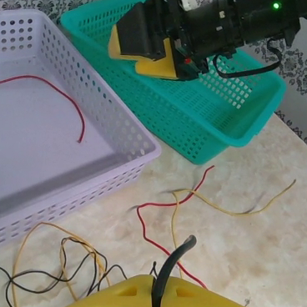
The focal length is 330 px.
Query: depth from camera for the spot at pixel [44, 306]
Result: Measured from the camera, the spot at pixel [44, 306] is 34.2 cm away.
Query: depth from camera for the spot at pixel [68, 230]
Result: Measured from the camera, the spot at pixel [68, 230] is 40.8 cm away.
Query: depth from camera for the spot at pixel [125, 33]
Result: Measured from the camera, the spot at pixel [125, 33] is 36.8 cm away.
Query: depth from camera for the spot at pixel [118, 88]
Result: Measured from the camera, the spot at pixel [118, 88] is 53.7 cm away.
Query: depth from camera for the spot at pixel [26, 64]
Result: Measured from the camera, the spot at pixel [26, 64] is 57.3 cm away.
